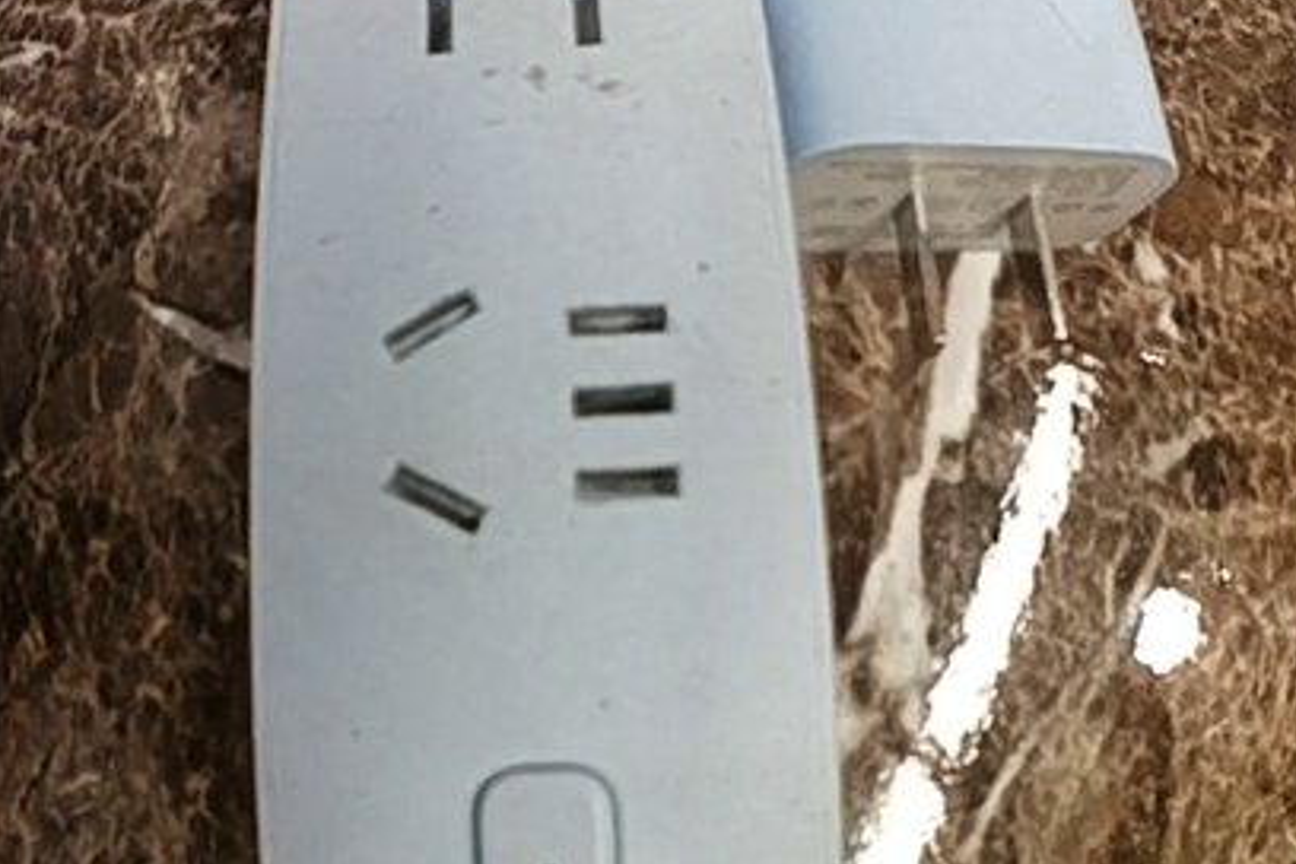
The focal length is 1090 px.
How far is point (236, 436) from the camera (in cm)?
11.0
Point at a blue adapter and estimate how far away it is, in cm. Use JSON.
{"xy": [945, 11], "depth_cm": 9.1}
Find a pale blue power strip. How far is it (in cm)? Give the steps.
Position in the image: (541, 408)
Endpoints: (251, 448), (813, 430)
Size in the image = √((813 − 251)² + (448 − 430)²) = 562 px
Real size ≈ 4.3 cm
Distance from the camera = focal length × real size ÷ size in the image = 1090 × 4.3 ÷ 562 = 8.3 cm
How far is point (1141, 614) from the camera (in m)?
0.106
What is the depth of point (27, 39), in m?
0.121
